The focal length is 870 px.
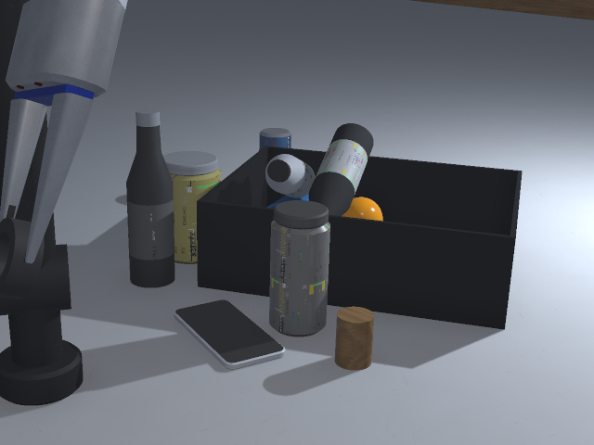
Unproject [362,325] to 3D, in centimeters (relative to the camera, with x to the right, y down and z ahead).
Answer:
(7.1, 11.2, 93.8)

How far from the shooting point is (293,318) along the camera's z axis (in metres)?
1.01

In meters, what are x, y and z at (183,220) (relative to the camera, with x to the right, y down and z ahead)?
(-0.157, -0.003, 1.200)

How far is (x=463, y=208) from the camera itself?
1330 mm

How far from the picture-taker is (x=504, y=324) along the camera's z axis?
1.06 m

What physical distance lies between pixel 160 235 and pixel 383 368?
1.152ft

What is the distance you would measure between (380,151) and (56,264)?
1.10 metres

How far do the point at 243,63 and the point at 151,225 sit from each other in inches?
71.53

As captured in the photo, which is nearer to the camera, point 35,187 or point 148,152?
point 35,187

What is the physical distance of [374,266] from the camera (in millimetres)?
1079

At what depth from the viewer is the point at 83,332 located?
3.357 feet

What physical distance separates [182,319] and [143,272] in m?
0.13

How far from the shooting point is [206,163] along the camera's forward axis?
3.907 ft

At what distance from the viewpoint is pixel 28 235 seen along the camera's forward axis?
0.55m

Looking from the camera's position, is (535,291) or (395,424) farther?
(535,291)

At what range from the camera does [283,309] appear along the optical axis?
1.01 m

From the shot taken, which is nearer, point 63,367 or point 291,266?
point 63,367
